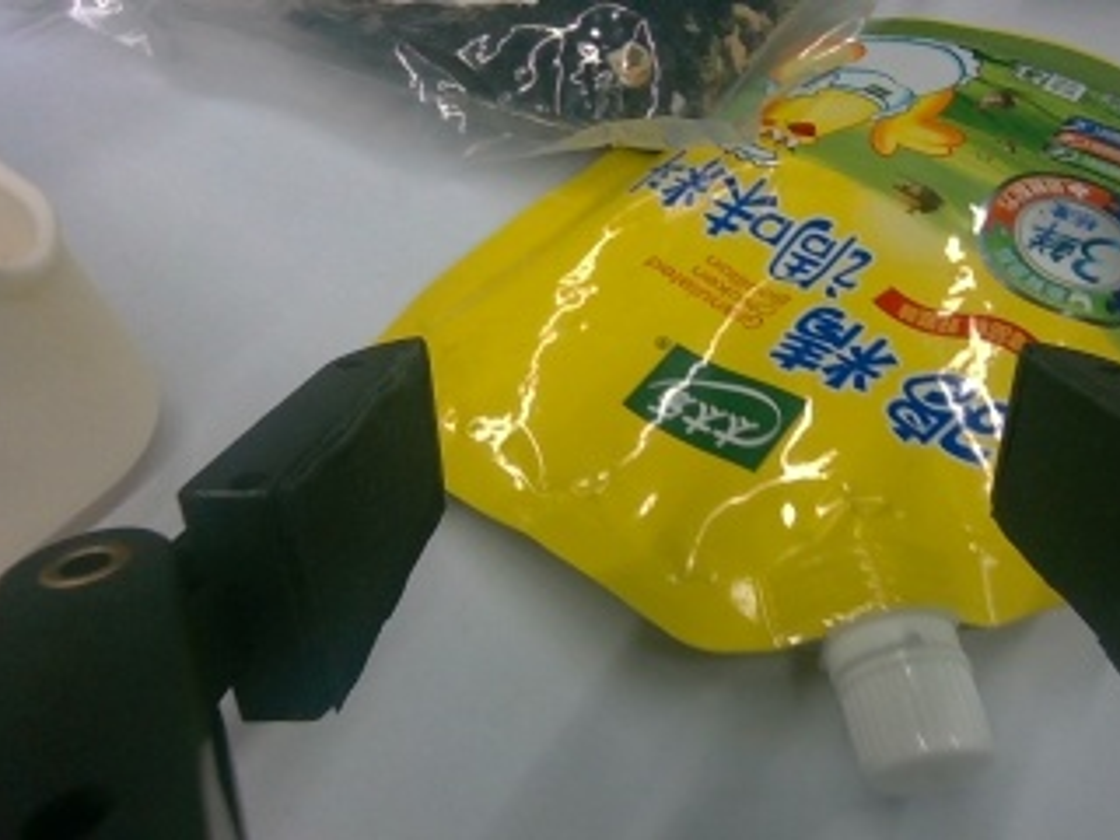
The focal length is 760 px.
- Is the white cap @ (897, 659)'s width under 4 cm?
- Yes.
- What depth does the camera see the white cap @ (897, 659) at?
- The z-distance from the camera to the white cap @ (897, 659) is 11.0 cm.
